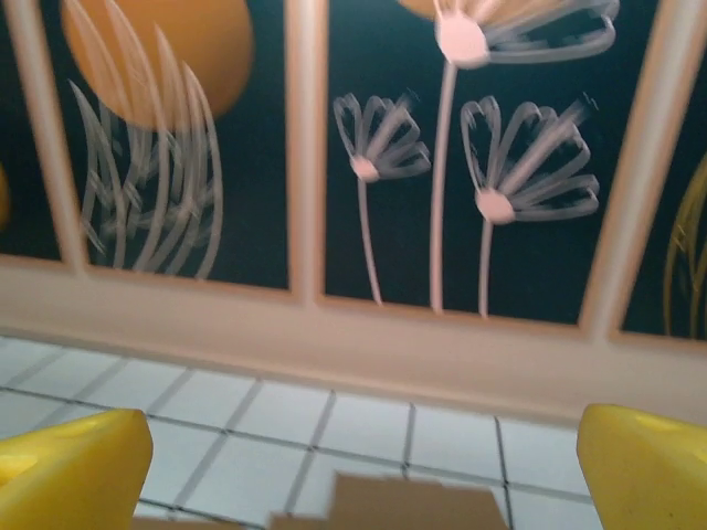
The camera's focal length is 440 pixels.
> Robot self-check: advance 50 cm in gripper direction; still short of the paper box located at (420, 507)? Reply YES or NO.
NO.
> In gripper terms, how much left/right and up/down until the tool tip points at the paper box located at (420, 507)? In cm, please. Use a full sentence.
For the TCP to aim directly at the paper box located at (420, 507), the required in-plane correction is 6.0 cm to the right and 30.6 cm down.
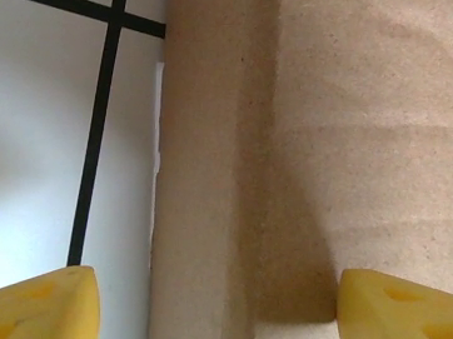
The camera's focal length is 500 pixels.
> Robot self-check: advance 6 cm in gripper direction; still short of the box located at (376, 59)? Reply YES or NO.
NO.
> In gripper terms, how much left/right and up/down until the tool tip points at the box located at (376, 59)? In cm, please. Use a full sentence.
For the TCP to aim directly at the box located at (376, 59), the required in-plane correction is 3.3 cm to the right and 3.6 cm up.
